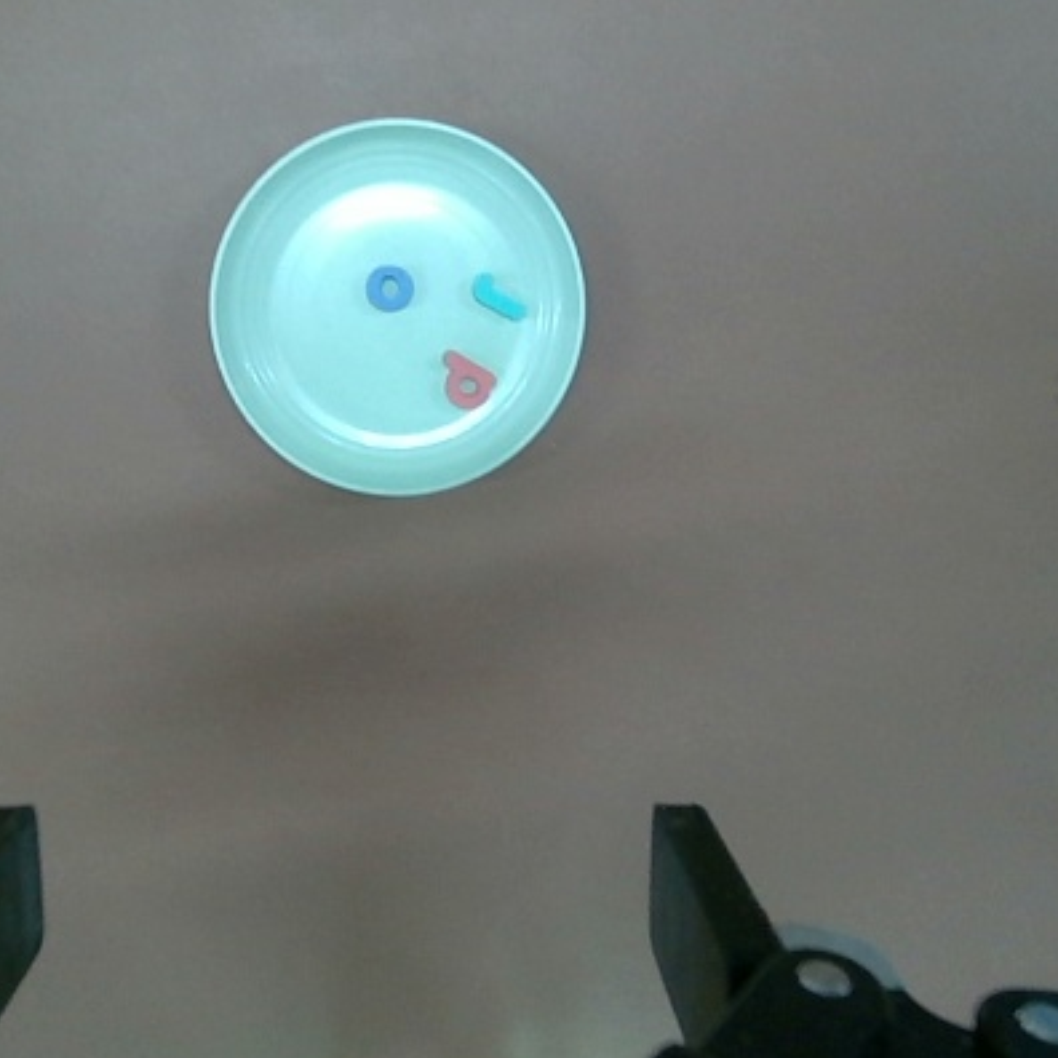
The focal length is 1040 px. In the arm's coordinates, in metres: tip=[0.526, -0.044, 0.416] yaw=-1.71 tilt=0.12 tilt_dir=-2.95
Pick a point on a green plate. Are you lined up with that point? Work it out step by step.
Green plate: pixel (321, 386)
Where the gripper would land: (364, 395)
Gap right in the image ≈ -0.023 m
Gap up in the image ≈ 0.007 m
Image right, in the arm's axes = (cos(yaw), sin(yaw)) = (cos(-1.71), sin(-1.71)) = (-0.139, -0.990)
Image up, in the arm's axes = (-sin(yaw), cos(yaw)) = (0.990, -0.139)
Move = gap right * image right + gap up * image up = -0.023 * (-0.139, -0.990) + 0.007 * (0.990, -0.139) = (0.010, 0.022) m
Goal = tip + move = (0.526, -0.044) + (0.010, 0.022) = (0.536, -0.022) m
Distance to move = sqrt(0.010^2 + 0.022^2) = 0.024 m
Lined up (within 0.02 m)? 0.024 >= 0.02, so no
